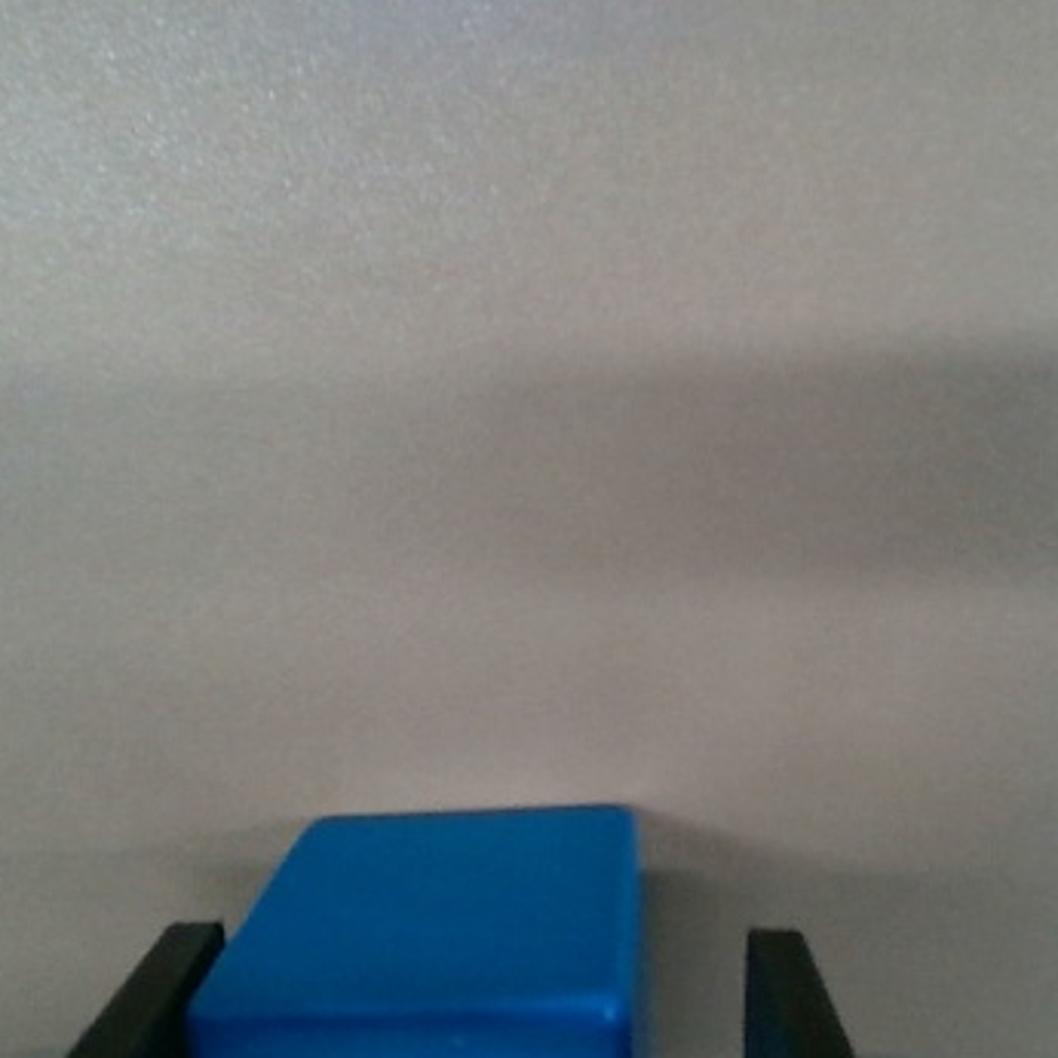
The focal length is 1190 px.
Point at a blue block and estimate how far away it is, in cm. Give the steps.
Pixel: (421, 1044)
Edges: (195, 1057), (646, 1042)
Apparent size = sqrt((646 - 195)**2 + (1057 - 1042)**2) = 451 px
Physical size ~ 4.9 cm
Depth = focal length * physical size / apparent size = 1190 * 4.9 / 451 = 12.9 cm
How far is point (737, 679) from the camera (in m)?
0.164
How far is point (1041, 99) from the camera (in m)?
0.145
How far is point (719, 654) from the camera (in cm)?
16.3
